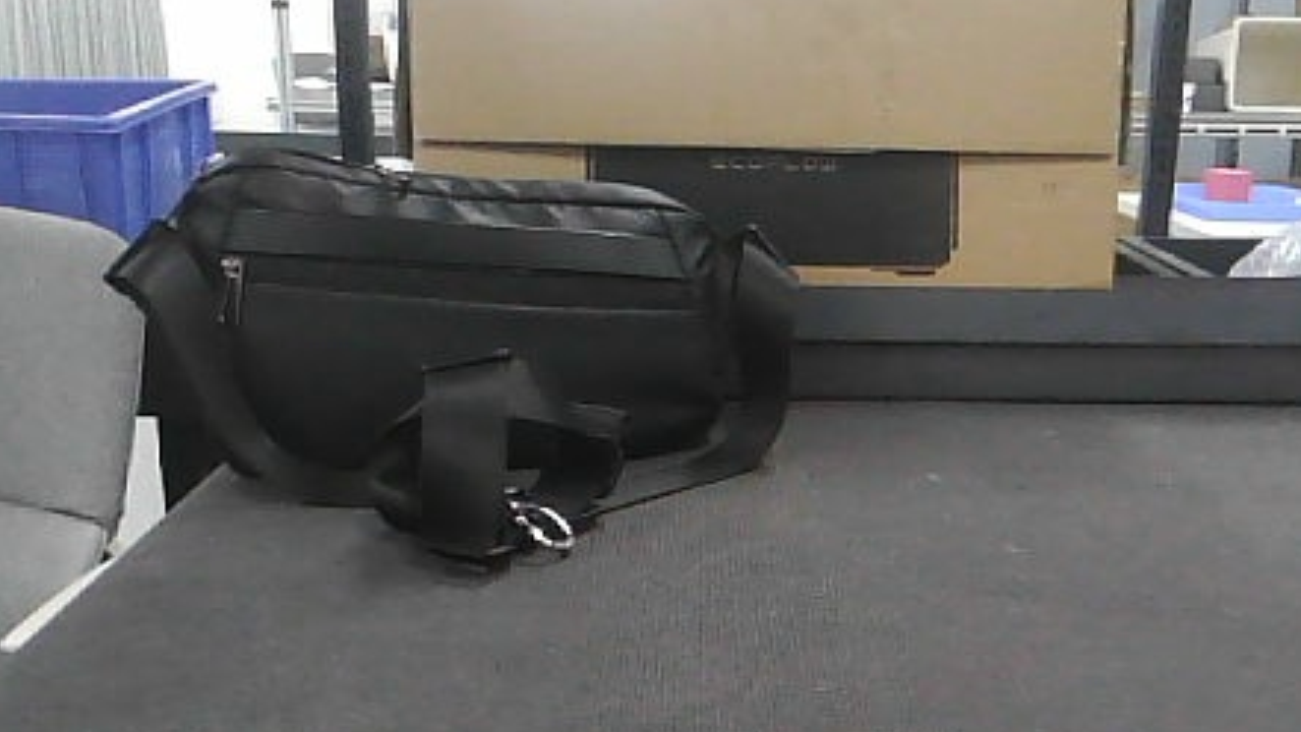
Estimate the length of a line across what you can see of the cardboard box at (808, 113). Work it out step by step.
Real span ≈ 43.8 cm
Opposite edges: (411, 106), (1116, 120)
Apparent span = √((1116 - 411)² + (120 - 106)²) = 705 px
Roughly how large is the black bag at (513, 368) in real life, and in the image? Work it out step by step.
Real span ≈ 32.8 cm
Opposite edges: (152, 333), (786, 395)
Apparent span = √((786 - 152)² + (395 - 333)²) = 637 px
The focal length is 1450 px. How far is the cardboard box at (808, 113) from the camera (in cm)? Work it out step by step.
Distance from the camera = focal length · real span / apparent span = 1450 · 43.8 / 705 = 90.1 cm
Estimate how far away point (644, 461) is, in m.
0.79
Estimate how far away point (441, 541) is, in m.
0.64
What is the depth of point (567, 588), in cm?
62.6
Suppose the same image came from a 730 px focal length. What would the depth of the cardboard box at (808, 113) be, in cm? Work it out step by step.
Distance from the camera = focal length · real span / apparent span = 730 · 43.8 / 705 = 45.4 cm
